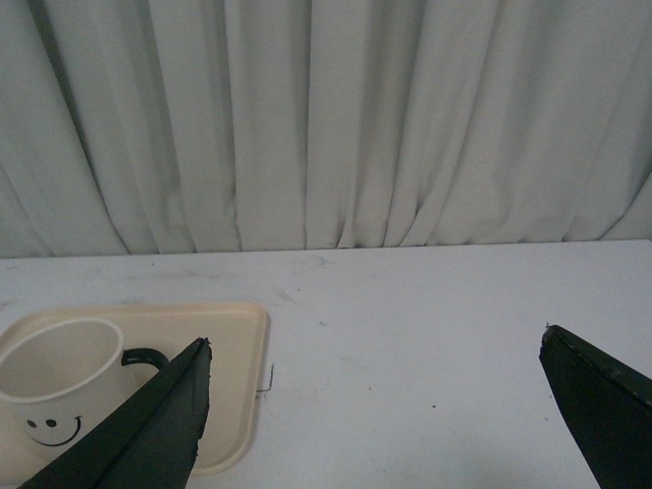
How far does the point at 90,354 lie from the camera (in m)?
0.371

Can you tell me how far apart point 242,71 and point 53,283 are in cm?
41.0

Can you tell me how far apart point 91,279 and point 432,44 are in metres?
0.561

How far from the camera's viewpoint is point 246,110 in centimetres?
50.1

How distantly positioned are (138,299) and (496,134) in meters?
0.537

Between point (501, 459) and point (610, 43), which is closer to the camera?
point (501, 459)

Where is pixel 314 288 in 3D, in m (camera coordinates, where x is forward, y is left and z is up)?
(0.572, 0.017, -0.055)

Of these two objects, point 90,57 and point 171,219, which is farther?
point 171,219

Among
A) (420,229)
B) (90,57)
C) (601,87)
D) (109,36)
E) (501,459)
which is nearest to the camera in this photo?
(501,459)

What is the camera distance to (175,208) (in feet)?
1.934

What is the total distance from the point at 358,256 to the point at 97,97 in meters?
0.416

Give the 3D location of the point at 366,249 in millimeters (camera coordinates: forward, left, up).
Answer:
(665, -65, 0)

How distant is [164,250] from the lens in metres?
0.642

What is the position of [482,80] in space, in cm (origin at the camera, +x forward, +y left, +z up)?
(50.3, -19.5, 21.0)

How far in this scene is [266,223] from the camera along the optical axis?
616 mm

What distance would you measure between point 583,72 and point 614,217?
0.867 ft

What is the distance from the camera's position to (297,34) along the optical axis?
0.468m

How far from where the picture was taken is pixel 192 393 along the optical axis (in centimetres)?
8.7

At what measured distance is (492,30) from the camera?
468 millimetres

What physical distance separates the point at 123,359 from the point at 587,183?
64.5 cm

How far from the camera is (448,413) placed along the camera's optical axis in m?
0.394

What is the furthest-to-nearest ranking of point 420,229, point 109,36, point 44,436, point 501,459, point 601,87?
point 420,229, point 601,87, point 109,36, point 501,459, point 44,436

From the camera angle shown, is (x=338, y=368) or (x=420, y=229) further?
(x=420, y=229)
